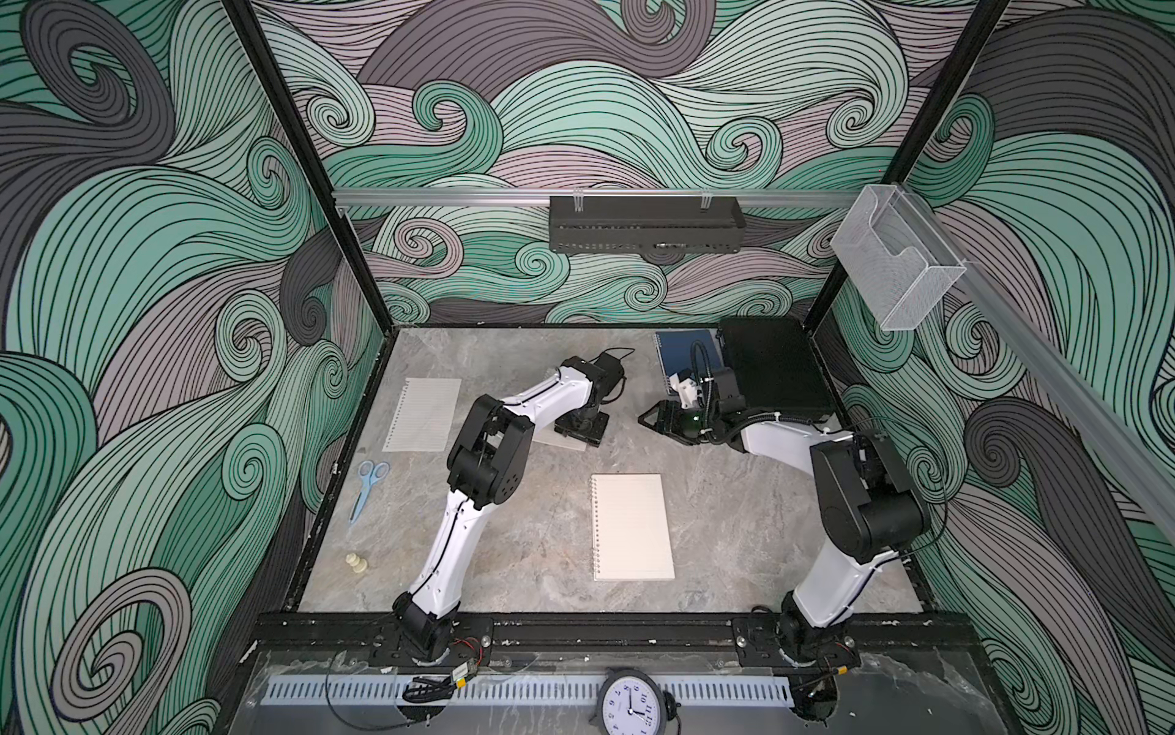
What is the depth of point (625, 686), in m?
0.69
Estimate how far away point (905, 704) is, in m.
0.70
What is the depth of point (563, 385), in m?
0.70
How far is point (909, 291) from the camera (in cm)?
77.6
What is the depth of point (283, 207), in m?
0.85
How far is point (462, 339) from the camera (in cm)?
121.4
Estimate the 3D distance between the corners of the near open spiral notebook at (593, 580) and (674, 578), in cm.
14.8
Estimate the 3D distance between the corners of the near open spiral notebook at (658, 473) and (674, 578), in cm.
20.2
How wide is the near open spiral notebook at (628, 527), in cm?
15.0
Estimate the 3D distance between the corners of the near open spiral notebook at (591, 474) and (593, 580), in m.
0.20
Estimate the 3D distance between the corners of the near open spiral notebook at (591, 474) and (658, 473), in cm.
14.3
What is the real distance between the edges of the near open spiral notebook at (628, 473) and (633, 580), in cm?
20.6
